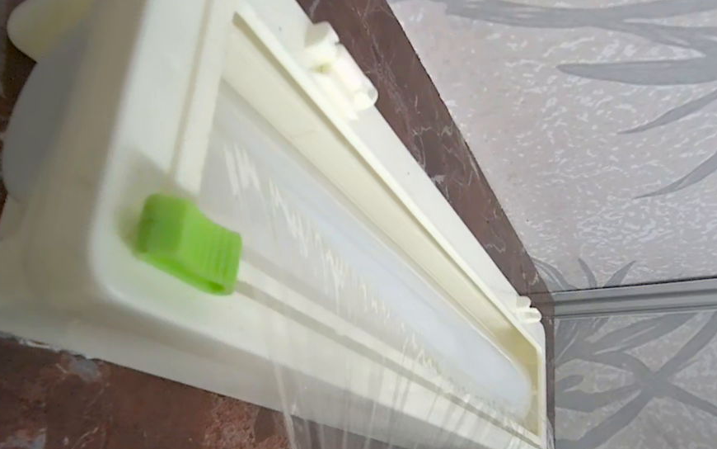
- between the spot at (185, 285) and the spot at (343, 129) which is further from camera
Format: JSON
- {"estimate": "spot at (343, 129)"}
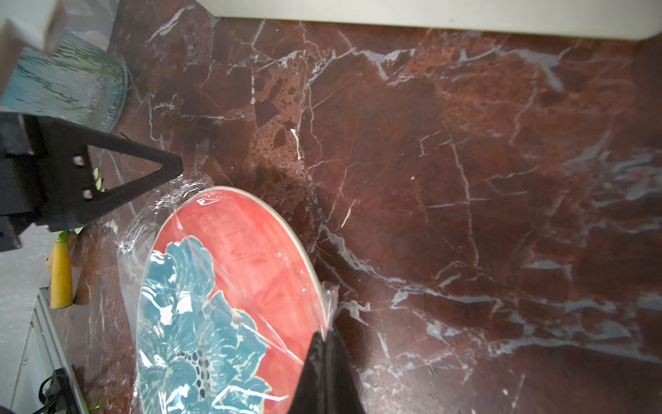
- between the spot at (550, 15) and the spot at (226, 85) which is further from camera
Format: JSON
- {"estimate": "spot at (226, 85)"}
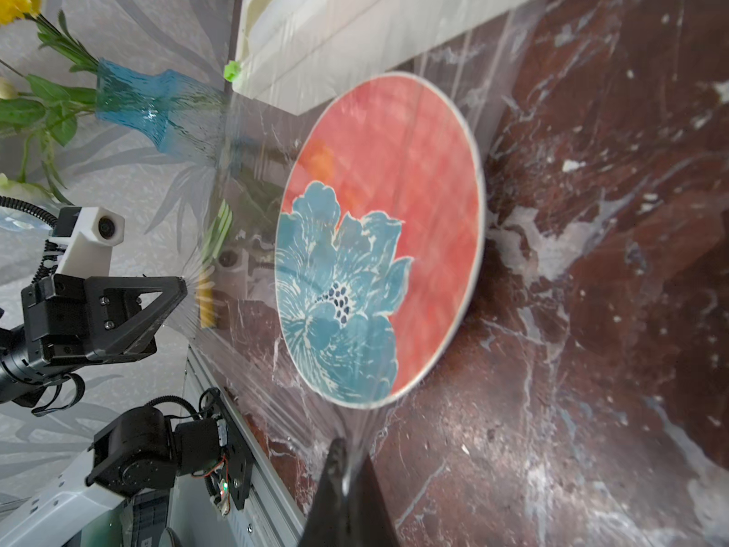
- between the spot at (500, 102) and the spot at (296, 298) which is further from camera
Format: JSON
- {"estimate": "spot at (296, 298)"}
